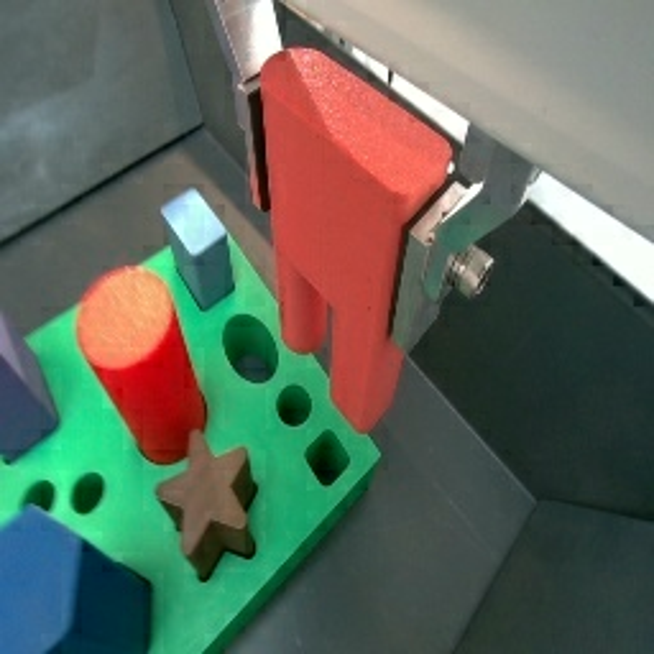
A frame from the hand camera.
> Tell me the distance between the camera and the spot at <310, 341>. Use cm.
19.4
> depth from camera for the spot at <593, 149>
Use cm.
6.1
> Between the spot at <93, 37> and the spot at <389, 39>, what's closest to the camera?
spot at <389, 39>
> Verify: the spot at <573, 141> has smaller depth from the camera than the spot at <647, 274>. (yes/no)
yes
> How far from the spot at <389, 39> is the spot at <93, 37>? Use cm.
49.9
> Give an estimate of the distance between the spot at <593, 149> and the spot at <573, 141>. Use cm.
0.3
> How far into the scene is the spot at <180, 558>, counting from the camera? Use cm.
25.4
> In three-dimensional space, how far apart are the spot at <180, 558> and the spot at <647, 274>? Use cm.
32.6
